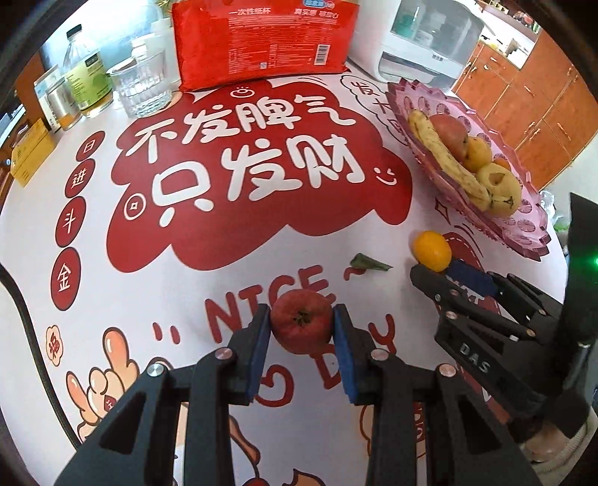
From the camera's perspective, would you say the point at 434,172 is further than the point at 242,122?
No

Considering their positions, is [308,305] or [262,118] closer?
[308,305]

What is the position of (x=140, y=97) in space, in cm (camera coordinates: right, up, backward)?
(-21.8, 21.7, -20.6)

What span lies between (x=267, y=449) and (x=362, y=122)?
0.358 metres

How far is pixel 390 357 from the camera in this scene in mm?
75

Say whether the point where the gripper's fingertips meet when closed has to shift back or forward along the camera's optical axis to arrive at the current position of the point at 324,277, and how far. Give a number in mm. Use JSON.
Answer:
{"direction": "forward", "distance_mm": 40}

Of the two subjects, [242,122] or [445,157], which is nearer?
[445,157]

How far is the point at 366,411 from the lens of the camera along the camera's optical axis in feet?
0.440

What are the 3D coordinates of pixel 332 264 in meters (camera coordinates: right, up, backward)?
(0.027, -0.008, -0.176)

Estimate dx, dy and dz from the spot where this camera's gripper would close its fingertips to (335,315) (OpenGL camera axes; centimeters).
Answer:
(1.9, 0.4, 2.1)

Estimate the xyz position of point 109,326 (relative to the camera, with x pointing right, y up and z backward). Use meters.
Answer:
(-0.149, -0.058, -0.130)

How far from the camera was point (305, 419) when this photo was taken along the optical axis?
5.05 inches

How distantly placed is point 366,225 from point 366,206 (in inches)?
0.83

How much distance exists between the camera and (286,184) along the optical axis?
7.87 inches

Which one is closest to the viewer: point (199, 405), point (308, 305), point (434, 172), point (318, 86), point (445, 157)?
point (199, 405)

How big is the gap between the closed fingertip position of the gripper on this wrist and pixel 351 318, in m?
0.052

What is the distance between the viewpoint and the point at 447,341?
96 mm

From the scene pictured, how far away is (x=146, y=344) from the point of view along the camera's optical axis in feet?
0.433

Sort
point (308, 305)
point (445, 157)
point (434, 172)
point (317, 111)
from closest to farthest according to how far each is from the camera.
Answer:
point (308, 305)
point (434, 172)
point (445, 157)
point (317, 111)

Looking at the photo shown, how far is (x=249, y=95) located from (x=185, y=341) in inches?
11.86

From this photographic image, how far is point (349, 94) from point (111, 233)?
1.191ft

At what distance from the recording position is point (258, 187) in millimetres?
195

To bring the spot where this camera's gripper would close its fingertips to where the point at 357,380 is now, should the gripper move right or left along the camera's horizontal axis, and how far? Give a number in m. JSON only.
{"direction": "right", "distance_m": 0.021}

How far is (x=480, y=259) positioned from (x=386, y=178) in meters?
0.145

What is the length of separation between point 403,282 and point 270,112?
241 mm

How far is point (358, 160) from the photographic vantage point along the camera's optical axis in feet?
0.741

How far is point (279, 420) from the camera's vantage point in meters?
0.126
